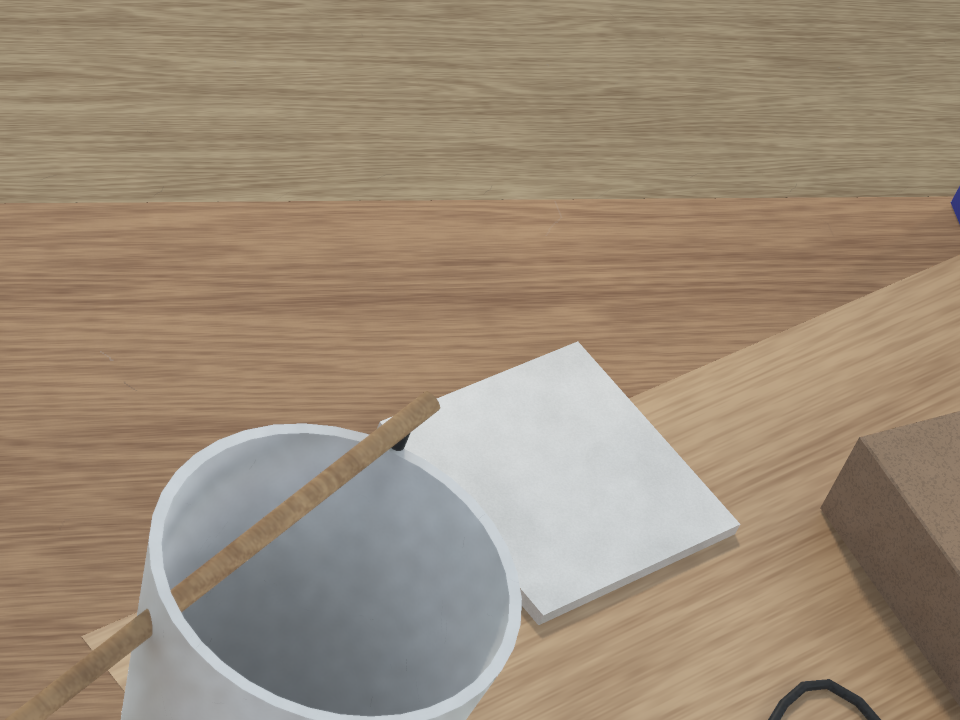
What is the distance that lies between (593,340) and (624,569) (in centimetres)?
12.1

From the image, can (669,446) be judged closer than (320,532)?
No

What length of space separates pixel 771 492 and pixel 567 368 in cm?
9.1

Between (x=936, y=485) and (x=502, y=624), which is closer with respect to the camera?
(x=502, y=624)

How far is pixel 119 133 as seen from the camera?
2720mm

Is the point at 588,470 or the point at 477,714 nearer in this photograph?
the point at 477,714

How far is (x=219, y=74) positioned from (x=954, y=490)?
1.524 m

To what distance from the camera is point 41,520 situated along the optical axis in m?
1.267

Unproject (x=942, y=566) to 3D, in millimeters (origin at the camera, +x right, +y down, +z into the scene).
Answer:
(170, 76, 1324)

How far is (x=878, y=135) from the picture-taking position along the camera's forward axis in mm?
2978

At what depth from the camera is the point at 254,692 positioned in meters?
0.807

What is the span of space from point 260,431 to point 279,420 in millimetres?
471

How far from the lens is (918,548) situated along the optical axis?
52.52 inches

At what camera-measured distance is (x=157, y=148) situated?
2721 mm

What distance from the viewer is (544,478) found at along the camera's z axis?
52.83 inches

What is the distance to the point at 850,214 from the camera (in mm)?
1503

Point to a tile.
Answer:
[570, 479]

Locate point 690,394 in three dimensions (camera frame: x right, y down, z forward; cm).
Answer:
(8.2, 1.3, 140.3)
